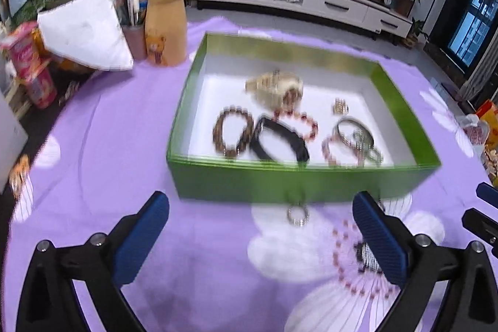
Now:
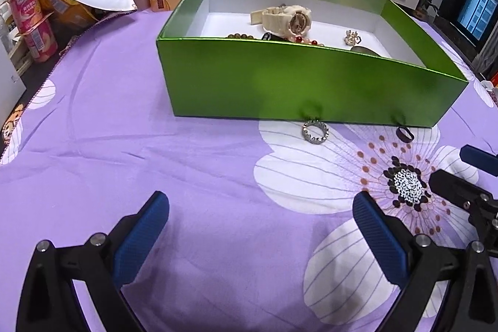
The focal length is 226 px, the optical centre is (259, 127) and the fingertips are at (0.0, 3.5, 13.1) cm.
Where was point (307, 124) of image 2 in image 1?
[292, 208]
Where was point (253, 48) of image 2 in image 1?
[249, 170]
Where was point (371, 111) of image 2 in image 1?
[349, 189]
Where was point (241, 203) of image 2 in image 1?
[235, 272]
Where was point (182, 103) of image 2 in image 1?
[186, 193]
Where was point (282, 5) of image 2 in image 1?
[276, 71]
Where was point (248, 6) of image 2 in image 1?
[243, 69]
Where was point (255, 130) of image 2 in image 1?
[248, 215]
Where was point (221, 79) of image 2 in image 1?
[221, 184]
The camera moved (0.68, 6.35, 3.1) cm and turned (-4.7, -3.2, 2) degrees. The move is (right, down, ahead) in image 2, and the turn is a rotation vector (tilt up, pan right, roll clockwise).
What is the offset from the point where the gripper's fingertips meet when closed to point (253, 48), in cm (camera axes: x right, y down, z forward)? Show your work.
Same point in image 1: (249, 170)
Lens distortion: small
Without the rotation = (249, 170) rotated by (4.7, 3.2, -2) degrees = (263, 151)
Disparity in y = 151 - 48 = 103 px
Pixels from centre = 151 - 127 = 24 px
Depth = (focal length * move down - pixels from centre * move ahead) / disparity = (226 * 6.35 - 24 * 3.1) / 103 = (1435.1 - 74.4) / 103 = 1360.7 / 103 = 13.2 cm
Right of the camera ≈ -0.4 cm
Down from the camera ≈ -4.9 cm
From the fingertips = (right, down, depth) - fingertips = (-0.4, -4.9, 13.2) - (0.0, 3.5, 13.1) = (-0.4, -8.4, 0.1) cm
Between the fingers? no
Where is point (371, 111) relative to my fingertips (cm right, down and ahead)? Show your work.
Same point in image 1: (349, 189)
Lens distortion: too large to triangulate
Estimated depth ≈ 18.0 cm
Right of the camera ≈ 9.8 cm
Down from the camera ≈ -1.4 cm
From the fingertips = (right, down, depth) - fingertips = (9.8, -1.4, 18.0) - (0.0, 3.5, 13.1) = (9.8, -4.9, 4.9) cm
Between the fingers? no
